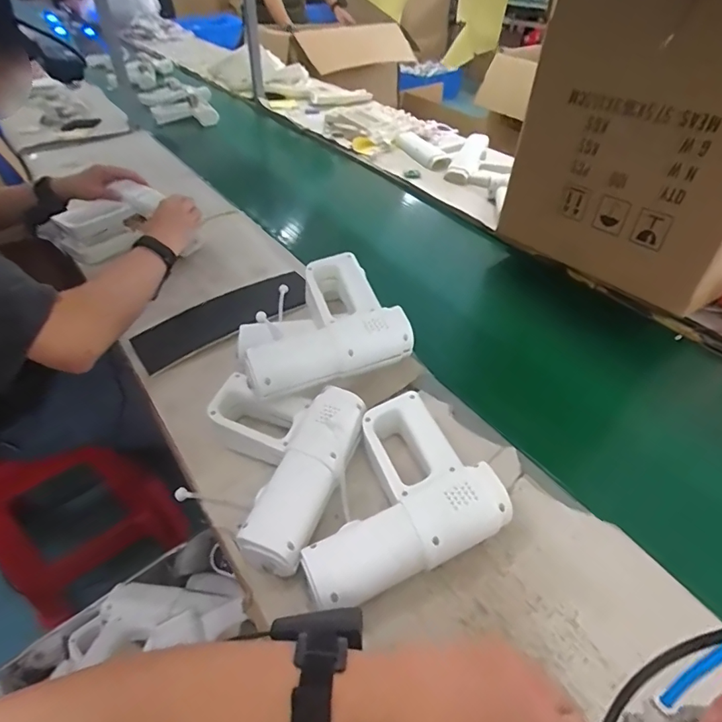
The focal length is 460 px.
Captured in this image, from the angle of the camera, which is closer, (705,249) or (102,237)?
(705,249)

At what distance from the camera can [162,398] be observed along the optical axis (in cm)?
65.0

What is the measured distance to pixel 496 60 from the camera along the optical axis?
187.8 cm

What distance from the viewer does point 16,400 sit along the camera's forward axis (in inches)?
27.57

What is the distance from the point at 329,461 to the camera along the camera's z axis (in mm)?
507

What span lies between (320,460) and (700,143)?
63.5 cm

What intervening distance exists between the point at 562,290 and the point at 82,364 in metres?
0.828

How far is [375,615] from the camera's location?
0.427 metres

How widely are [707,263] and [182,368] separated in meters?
0.763

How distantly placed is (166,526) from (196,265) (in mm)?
670

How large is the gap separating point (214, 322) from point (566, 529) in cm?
59.8

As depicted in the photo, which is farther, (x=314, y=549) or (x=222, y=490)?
(x=222, y=490)

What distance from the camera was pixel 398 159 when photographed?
1293 mm

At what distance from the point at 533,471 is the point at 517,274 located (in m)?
0.554

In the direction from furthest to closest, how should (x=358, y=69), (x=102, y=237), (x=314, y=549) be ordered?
(x=358, y=69) > (x=102, y=237) > (x=314, y=549)

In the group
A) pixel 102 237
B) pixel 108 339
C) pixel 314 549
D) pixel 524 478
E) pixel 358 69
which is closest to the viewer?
pixel 314 549

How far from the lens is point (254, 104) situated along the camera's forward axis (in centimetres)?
207.9

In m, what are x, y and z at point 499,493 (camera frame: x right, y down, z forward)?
(0.140, 0.134, 0.466)

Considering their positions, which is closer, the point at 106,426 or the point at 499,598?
the point at 499,598

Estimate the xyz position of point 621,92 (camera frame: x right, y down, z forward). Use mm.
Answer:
(367, -377, 652)

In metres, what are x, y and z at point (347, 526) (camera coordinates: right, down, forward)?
(-0.013, 0.164, 0.457)

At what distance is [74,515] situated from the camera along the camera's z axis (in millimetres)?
1307

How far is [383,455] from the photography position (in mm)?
503
